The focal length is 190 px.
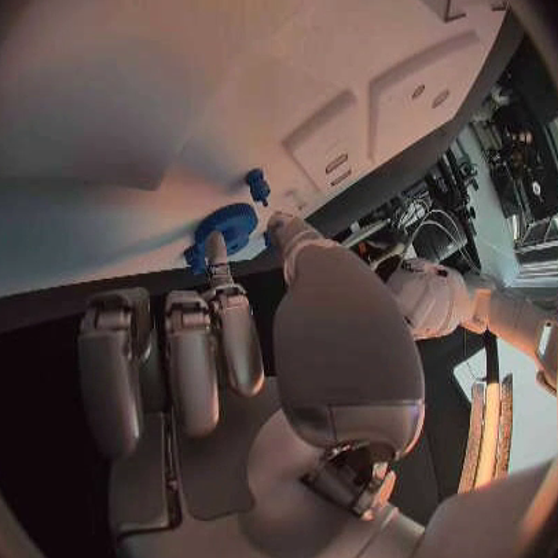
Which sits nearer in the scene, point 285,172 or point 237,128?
point 237,128

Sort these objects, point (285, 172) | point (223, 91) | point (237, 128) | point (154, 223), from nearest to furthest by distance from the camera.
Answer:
point (223, 91)
point (237, 128)
point (154, 223)
point (285, 172)

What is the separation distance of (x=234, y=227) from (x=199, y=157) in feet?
0.223

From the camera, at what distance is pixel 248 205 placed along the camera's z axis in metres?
0.149

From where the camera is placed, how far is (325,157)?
0.131 metres

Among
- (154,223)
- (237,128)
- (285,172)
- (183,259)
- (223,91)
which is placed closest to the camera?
(223,91)

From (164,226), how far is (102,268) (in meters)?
0.065

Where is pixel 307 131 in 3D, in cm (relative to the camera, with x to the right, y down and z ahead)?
(1.9, -7.3, 10.1)

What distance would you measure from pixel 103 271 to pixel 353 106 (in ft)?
0.691

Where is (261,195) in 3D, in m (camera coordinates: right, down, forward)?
(-0.011, -0.045, 0.120)

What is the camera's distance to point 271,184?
0.474 feet

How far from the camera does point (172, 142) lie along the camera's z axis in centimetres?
6.5

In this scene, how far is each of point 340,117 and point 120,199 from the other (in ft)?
0.435

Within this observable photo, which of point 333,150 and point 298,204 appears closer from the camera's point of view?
point 333,150

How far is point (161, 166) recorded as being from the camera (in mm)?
73

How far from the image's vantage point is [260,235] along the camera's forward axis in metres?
0.243

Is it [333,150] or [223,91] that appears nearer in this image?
[223,91]

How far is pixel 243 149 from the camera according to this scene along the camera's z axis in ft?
0.311

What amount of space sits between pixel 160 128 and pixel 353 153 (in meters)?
0.155

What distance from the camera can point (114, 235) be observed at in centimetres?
8.9

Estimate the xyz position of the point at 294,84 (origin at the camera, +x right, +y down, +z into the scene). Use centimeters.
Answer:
(0.9, -7.4, 7.0)

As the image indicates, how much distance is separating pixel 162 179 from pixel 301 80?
81 millimetres

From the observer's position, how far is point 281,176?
141 millimetres
